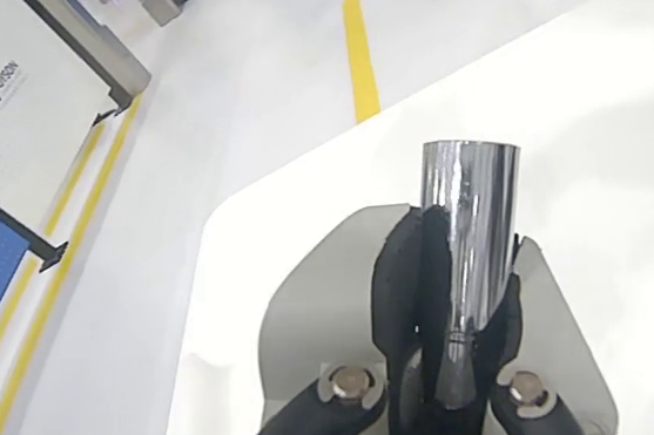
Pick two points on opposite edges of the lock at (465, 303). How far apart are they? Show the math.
Actual size ≈ 5.1 cm
Opposite edges: (462, 400), (471, 139)
Size in the image = √((471 − 462)² + (400 − 139)²) = 261 px
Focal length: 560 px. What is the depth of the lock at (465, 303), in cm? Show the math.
Depth = focal length × actual size ÷ size in the image = 560 × 5.1 ÷ 261 = 10.9 cm
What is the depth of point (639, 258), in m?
0.40
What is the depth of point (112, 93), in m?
3.68
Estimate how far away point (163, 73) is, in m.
3.80
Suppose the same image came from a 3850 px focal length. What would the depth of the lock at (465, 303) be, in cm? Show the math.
Depth = focal length × actual size ÷ size in the image = 3850 × 5.1 ÷ 261 = 75.2 cm
